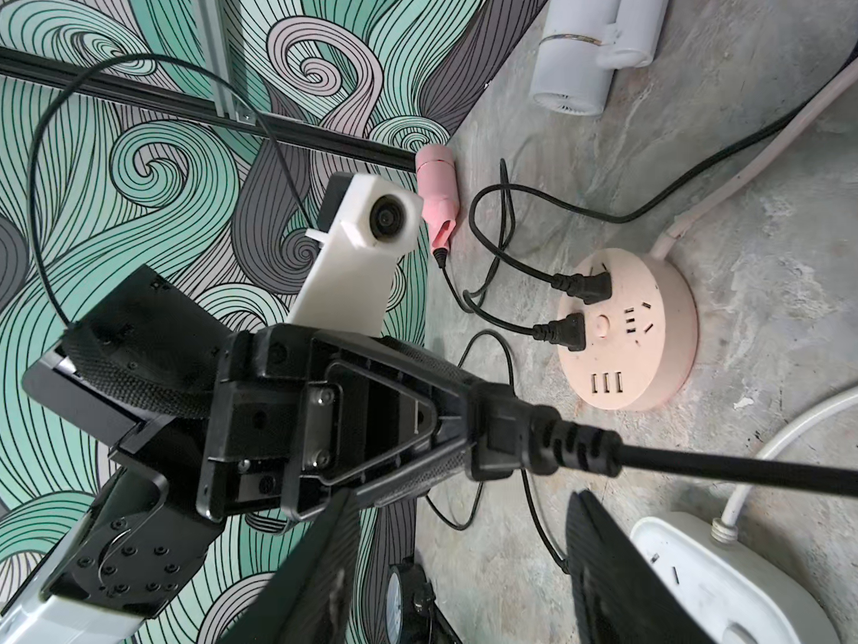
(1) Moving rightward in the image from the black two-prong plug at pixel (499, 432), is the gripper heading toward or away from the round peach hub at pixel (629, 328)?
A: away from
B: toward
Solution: B
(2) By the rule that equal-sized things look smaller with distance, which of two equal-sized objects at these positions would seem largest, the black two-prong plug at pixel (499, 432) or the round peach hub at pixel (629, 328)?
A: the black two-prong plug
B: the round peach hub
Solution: A
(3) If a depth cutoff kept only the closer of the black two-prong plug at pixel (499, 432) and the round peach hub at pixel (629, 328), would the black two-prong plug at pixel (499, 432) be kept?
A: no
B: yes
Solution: B
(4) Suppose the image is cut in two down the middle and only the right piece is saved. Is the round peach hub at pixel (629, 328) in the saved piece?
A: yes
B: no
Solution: A
